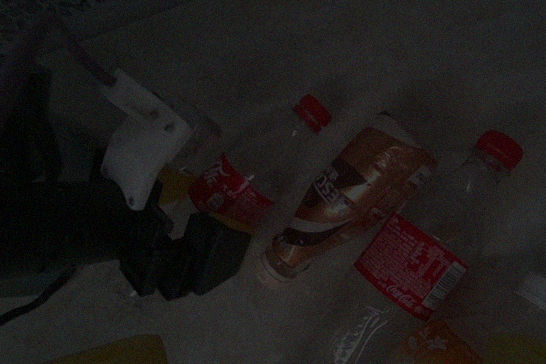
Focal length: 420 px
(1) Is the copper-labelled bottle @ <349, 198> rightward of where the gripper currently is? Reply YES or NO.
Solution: YES
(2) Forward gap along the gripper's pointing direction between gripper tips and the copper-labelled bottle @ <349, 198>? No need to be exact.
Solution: approximately 191 mm
